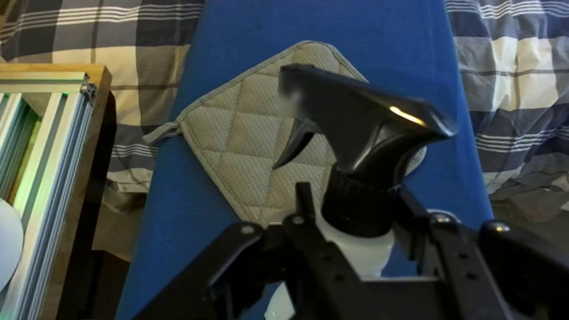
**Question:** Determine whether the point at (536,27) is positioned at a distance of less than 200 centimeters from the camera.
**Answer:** yes

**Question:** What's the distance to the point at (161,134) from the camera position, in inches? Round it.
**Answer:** 14

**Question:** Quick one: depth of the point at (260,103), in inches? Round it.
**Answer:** 14

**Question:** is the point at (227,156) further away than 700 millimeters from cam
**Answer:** no

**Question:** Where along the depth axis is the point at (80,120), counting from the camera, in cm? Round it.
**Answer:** 47

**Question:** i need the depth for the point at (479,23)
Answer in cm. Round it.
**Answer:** 72

